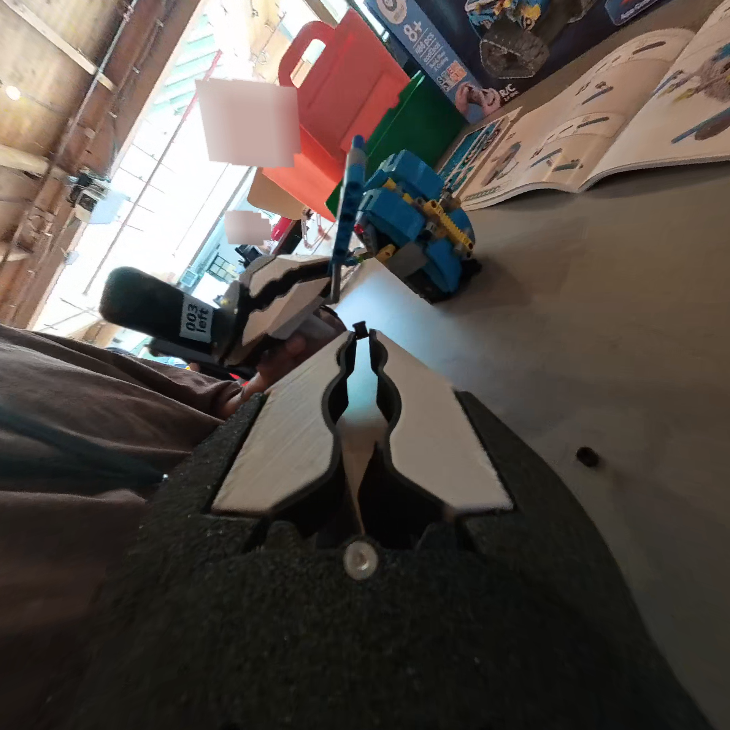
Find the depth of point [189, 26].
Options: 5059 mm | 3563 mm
3563 mm
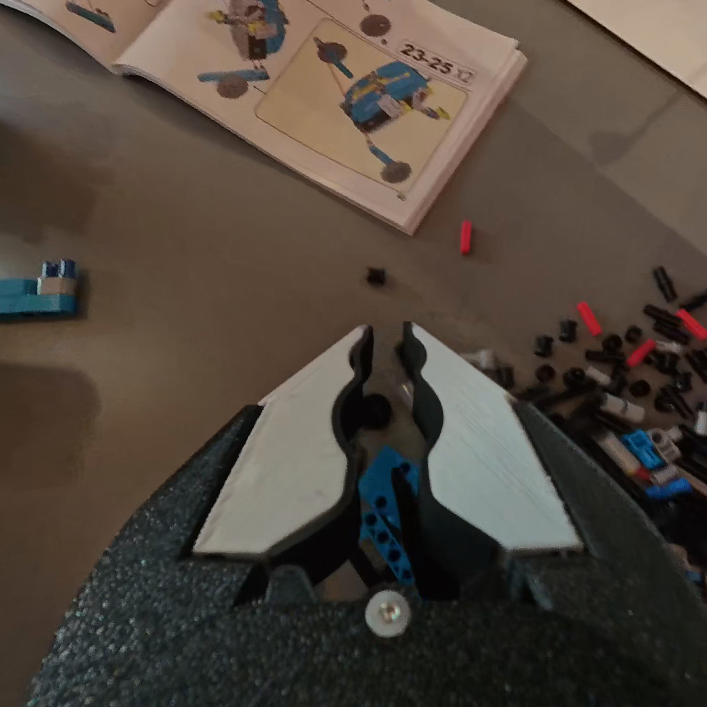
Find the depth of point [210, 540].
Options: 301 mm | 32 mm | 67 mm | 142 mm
67 mm
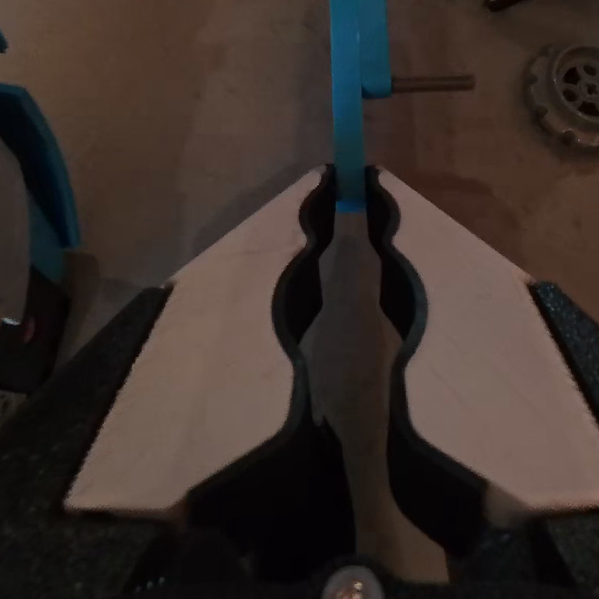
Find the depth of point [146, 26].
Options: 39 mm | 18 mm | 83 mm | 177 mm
177 mm
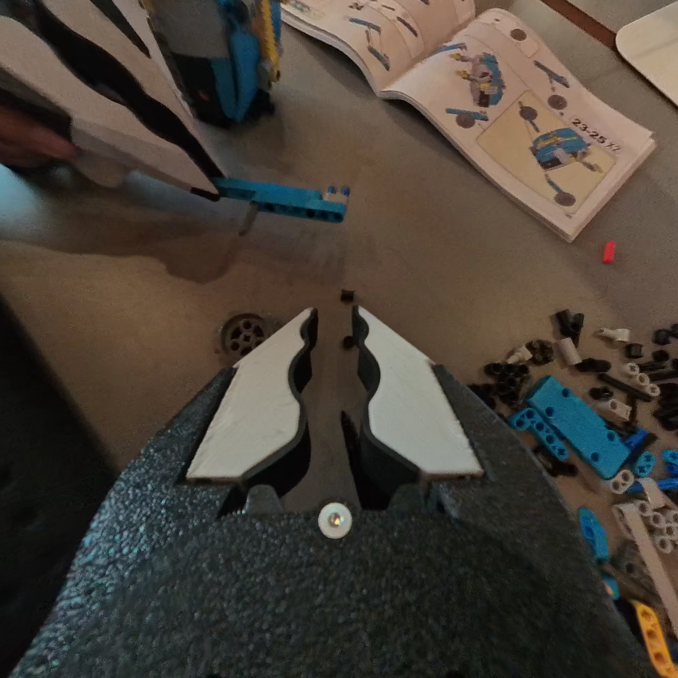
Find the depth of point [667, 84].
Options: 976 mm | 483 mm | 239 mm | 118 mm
239 mm
